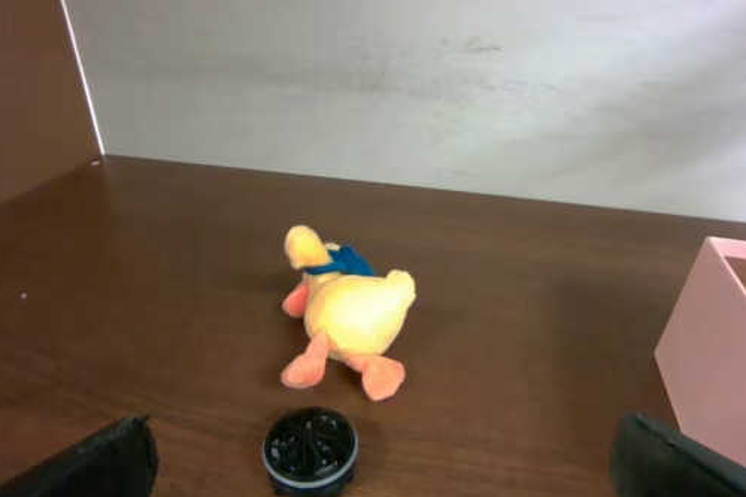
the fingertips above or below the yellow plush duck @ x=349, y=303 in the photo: below
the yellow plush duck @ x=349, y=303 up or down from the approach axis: down
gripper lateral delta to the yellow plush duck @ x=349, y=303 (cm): left: 2.4
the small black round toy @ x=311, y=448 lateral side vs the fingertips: left
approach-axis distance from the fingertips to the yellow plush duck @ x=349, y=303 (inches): 8.2
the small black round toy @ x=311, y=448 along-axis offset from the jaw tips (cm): 12.0
